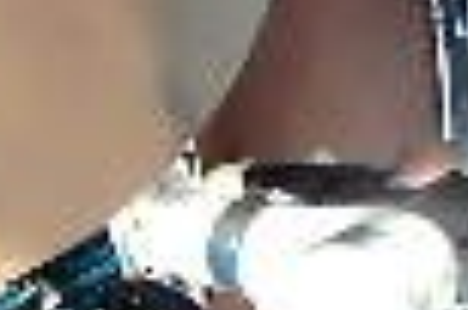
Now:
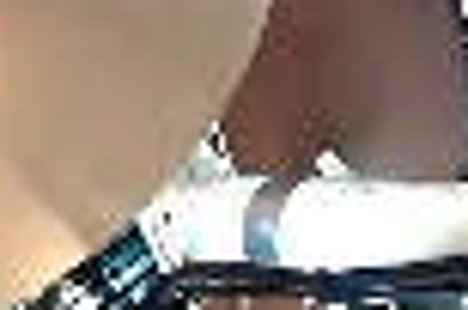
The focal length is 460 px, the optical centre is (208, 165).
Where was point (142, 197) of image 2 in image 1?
[115, 203]
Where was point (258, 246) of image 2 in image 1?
[222, 260]
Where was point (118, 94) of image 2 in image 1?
[105, 101]
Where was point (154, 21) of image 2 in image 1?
[147, 36]
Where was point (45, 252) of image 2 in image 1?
[19, 243]
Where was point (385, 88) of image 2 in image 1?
[354, 123]
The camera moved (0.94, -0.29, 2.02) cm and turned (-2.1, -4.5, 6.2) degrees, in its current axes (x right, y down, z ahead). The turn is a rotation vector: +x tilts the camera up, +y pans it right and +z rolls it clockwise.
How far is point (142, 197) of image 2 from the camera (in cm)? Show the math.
Match in image 1: (115, 203)
Lens distortion: small
Without the rotation = (115, 203) rotated by (2.1, 4.5, -6.2) degrees = (156, 193)
Shift in x = 156 - 142 = 14 px
Pixels from centre = 156 - 208 = -52 px
Depth = (focal length * move right - pixels from centre * move ahead) / shift = (460 * 0.94 - (-52) * 2.02) / 14 = (432.4 - (-105.04)) / 14 = 537.44 / 14 = 38.4 cm
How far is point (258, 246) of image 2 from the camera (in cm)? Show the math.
Match in image 1: (222, 260)
Lens distortion: small
Without the rotation = (222, 260) rotated by (2.1, 4.5, -6.2) degrees = (267, 239)
Shift in x = 267 - 258 = 9 px, too small to triangulate
Estimated depth ≈ 37.7 cm
